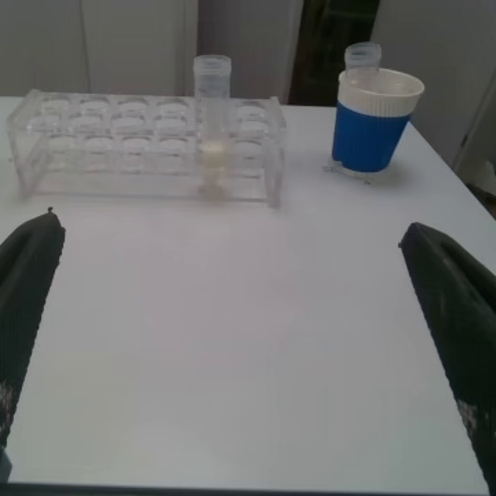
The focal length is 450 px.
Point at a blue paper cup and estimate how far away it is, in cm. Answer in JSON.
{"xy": [374, 109], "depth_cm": 40.4}
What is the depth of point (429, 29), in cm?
136.1
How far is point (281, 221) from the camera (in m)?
0.396
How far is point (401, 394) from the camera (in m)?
0.265
